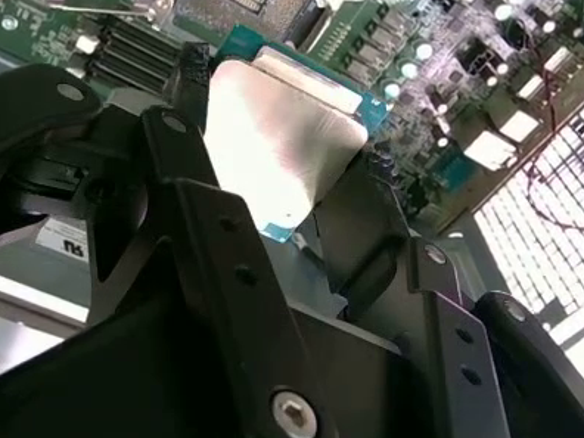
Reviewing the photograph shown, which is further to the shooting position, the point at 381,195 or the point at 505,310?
the point at 381,195

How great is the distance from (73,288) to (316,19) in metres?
0.17

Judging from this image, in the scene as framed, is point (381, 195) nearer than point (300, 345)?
No

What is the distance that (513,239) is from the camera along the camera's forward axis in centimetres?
30.2

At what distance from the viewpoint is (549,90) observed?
0.31m

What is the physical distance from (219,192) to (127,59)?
0.758ft

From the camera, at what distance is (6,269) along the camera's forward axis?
0.640 ft

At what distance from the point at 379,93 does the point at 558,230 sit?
11.1 centimetres

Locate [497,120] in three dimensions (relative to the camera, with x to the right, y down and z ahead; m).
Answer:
(0.107, -0.052, 0.315)

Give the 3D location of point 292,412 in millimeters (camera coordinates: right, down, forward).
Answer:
(0, 21, 65)

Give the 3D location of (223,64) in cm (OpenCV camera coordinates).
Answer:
(-1.6, -3.6, 13.3)

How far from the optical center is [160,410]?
0.06 m

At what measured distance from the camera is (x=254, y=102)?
0.14 meters

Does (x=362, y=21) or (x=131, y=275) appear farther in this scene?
(x=362, y=21)

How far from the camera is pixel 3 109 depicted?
3.33 inches

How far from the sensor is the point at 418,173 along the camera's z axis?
0.36 metres

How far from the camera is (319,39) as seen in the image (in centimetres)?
29.0

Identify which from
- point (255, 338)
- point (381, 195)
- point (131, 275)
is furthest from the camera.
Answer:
point (381, 195)

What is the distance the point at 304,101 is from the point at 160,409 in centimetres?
9.3

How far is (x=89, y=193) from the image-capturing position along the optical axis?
0.10 m

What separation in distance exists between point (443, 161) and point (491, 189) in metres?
0.04

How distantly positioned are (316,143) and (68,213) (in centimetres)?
6.9

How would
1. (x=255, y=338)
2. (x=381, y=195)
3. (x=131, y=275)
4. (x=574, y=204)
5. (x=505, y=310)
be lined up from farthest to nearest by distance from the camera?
(x=574, y=204)
(x=381, y=195)
(x=505, y=310)
(x=131, y=275)
(x=255, y=338)
